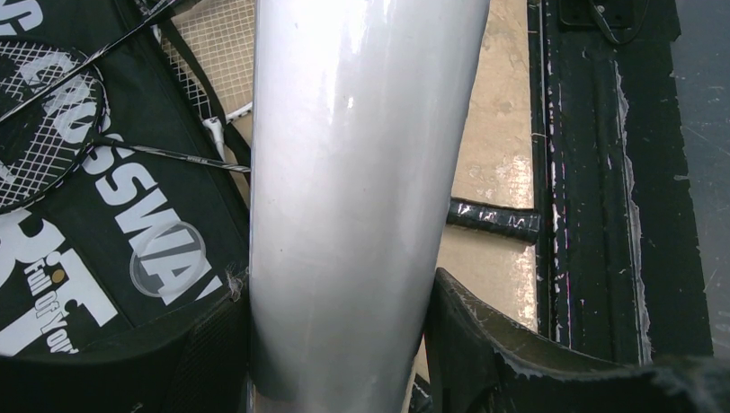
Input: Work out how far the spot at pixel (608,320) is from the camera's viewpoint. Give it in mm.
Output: That's 295 millimeters.
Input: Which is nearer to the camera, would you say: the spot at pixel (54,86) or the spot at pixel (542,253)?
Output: The spot at pixel (542,253), by the look of it.
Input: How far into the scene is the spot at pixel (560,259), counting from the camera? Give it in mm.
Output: 315 millimeters, roughly.
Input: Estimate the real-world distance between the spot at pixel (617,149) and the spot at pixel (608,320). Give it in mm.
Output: ~151 millimeters
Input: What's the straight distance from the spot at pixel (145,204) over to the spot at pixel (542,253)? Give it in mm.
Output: That's roughly 356 millimeters.
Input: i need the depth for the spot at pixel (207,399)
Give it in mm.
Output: About 90 millimeters.
